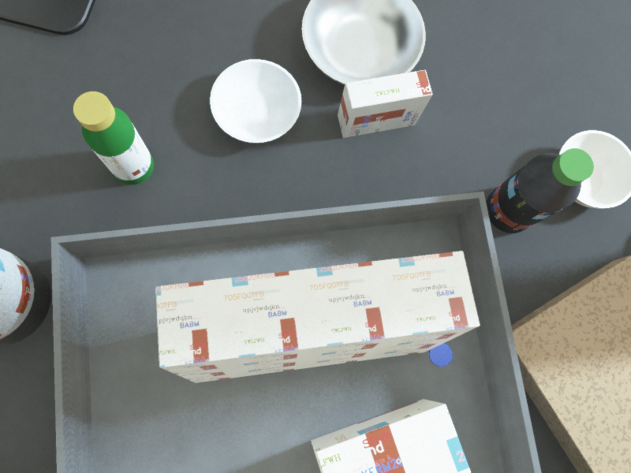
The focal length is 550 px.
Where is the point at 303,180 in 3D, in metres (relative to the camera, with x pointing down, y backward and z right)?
(-0.060, -0.597, -0.013)

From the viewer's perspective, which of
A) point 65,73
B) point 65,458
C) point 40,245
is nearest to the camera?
point 65,458

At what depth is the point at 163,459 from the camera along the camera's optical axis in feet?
1.710

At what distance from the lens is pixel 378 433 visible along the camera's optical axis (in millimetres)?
468

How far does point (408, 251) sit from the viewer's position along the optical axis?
585 mm

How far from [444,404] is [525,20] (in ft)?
1.532

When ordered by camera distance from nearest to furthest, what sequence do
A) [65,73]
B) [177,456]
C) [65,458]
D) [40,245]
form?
[65,458] < [177,456] < [40,245] < [65,73]

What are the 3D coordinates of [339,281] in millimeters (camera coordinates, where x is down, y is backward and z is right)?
(33, -406, 18)

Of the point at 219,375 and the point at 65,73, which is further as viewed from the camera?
the point at 65,73

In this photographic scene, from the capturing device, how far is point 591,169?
472mm

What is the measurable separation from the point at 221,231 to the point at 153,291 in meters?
0.101

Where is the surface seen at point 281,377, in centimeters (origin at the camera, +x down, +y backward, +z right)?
(13.9, -54.6, -3.4)

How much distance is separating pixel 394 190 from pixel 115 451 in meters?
0.382

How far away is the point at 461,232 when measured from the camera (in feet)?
1.918

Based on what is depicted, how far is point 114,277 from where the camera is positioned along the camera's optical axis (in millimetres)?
557

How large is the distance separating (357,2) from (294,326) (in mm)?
418

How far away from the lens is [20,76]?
602 mm

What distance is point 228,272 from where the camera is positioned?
56.6cm

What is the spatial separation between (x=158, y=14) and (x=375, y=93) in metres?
0.276

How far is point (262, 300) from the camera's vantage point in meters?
0.398

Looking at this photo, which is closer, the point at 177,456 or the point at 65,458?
the point at 65,458

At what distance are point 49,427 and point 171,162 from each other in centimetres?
28.6

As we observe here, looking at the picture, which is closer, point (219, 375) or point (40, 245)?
point (219, 375)
